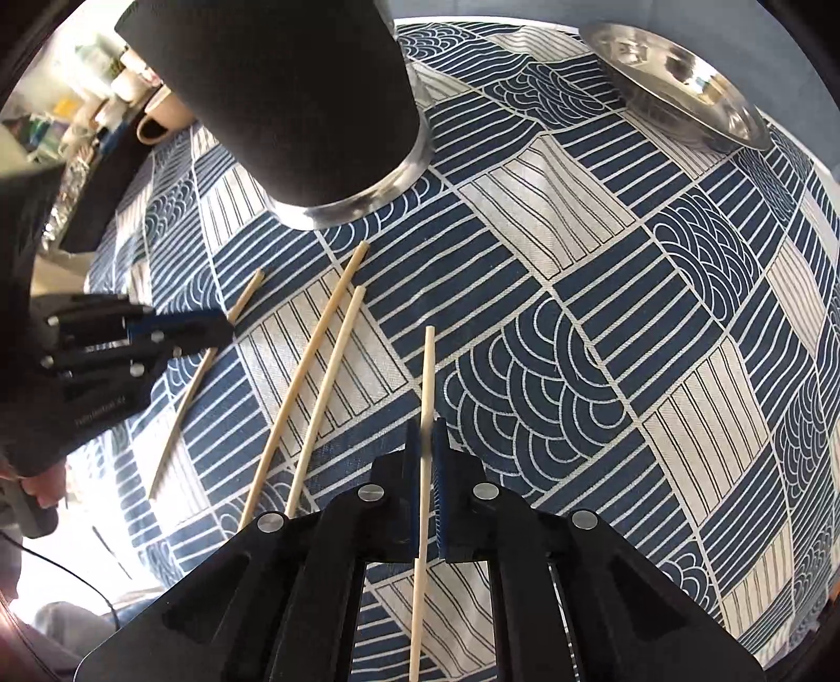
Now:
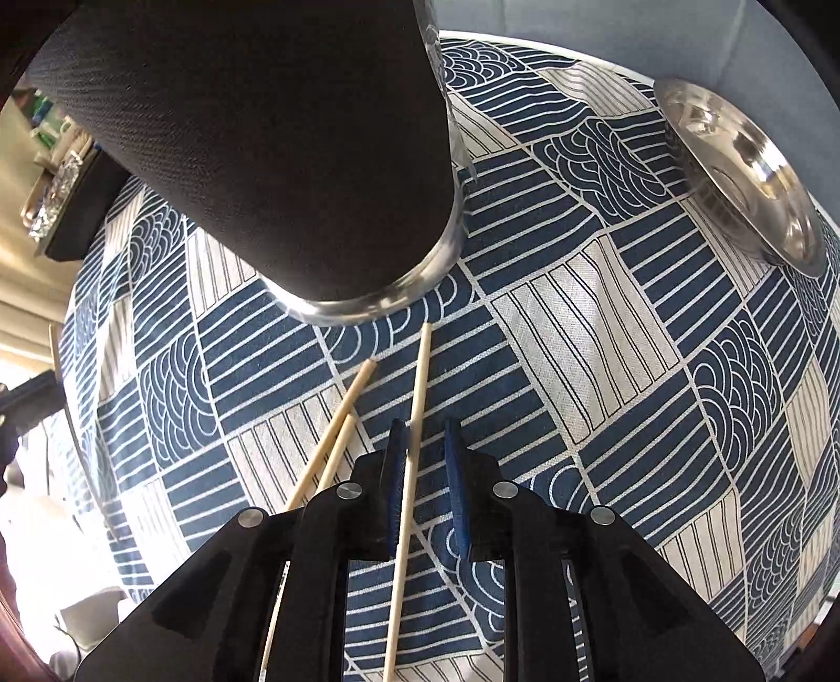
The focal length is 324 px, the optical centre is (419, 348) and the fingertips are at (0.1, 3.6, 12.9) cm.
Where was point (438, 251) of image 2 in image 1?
[410, 160]
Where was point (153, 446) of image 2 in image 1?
[167, 375]
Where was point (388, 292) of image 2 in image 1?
[373, 192]
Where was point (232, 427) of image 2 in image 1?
[244, 329]
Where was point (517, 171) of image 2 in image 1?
[472, 106]
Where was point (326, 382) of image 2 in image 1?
[326, 268]
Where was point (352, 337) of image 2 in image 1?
[346, 231]
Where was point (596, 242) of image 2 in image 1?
[540, 139]
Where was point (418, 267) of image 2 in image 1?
[396, 172]
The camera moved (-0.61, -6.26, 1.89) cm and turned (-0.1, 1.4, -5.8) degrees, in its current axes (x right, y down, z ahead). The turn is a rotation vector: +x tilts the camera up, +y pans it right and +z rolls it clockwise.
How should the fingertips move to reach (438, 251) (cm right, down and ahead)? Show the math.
Same point in image 1: (410, 160)
Lens distortion: too large to triangulate
Depth ≈ 13.8 cm
Right of the camera ≈ 0.8 cm
Down from the camera ≈ -4.3 cm
Offset = (right, down, depth) - fingertips = (0.8, -4.3, 13.8) - (0.1, 3.6, 12.9) = (0.7, -7.9, 0.9) cm
Between the fingers? no
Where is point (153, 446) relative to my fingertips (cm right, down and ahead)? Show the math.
Same point in image 1: (167, 375)
Lens distortion: too large to triangulate
Depth ≈ 15.0 cm
Right of the camera ≈ -17.3 cm
Down from the camera ≈ 6.4 cm
Offset = (right, down, depth) - fingertips = (-17.3, 6.4, 15.0) - (0.1, 3.6, 12.9) = (-17.4, 2.8, 2.1) cm
Between the fingers? no
